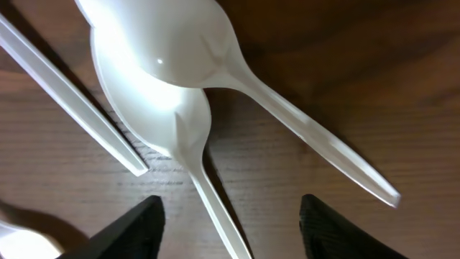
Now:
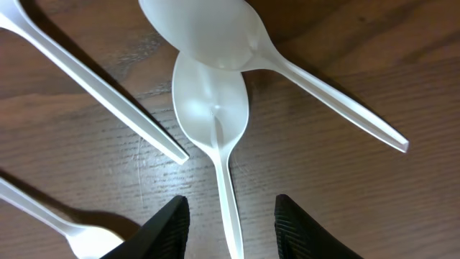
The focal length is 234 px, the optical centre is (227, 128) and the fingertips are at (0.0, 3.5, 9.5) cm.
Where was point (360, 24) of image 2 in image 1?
[377, 48]
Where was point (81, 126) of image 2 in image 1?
[22, 112]
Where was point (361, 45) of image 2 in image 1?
[373, 73]
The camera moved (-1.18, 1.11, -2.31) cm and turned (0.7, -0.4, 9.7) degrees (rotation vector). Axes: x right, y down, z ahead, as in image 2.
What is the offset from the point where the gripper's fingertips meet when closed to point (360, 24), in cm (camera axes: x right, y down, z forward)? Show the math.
Same point in image 1: (377, 48)
Lens distortion: small
With the camera's turn undone = (377, 48) rotated by (-0.7, 0.4, -9.7) degrees = (363, 27)
Parallax in x = 363 - 360 = 3 px, too small to triangulate
Depth by eye: about 11.5 cm
Right of the camera = (x - centre x) * depth / focal length = (360 - 227) * 11.5 / 234 = 6.5 cm
Down from the camera = (y - centre y) * depth / focal length = (24 - 128) * 11.5 / 234 = -5.1 cm
Offset = (right, down, depth) - fingertips = (6.5, -5.1, 11.5) - (0.0, 3.5, 9.5) = (6.5, -8.6, 2.0) cm
Would closing now pinch that exact spot? no
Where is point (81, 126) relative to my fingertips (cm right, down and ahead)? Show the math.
Same point in image 1: (22, 112)
Lens distortion: small
With the camera's turn undone = (22, 112) rotated by (-0.7, 0.4, -9.7) degrees = (25, 149)
Parallax in x = 25 - 81 = -56 px
Pixels from centre = 25 - 227 = -202 px
Depth = (focal length * move right - pixels from centre * move ahead) / parallax = (234 * (-1.18) - (-202) * (-2.31)) / (-56) = (-276.12 - 466.62) / (-56) = -742.74 / (-56) = 13.3 cm
Right of the camera = (x - centre x) * depth / focal length = (81 - 227) * 13.3 / 234 = -8.3 cm
Down from the camera = (y - centre y) * depth / focal length = (126 - 128) * 13.3 / 234 = -0.1 cm
Offset = (right, down, depth) - fingertips = (-8.3, -0.1, 13.3) - (0.0, 3.5, 9.5) = (-8.3, -3.6, 3.8) cm
Would closing now pinch that exact spot? no
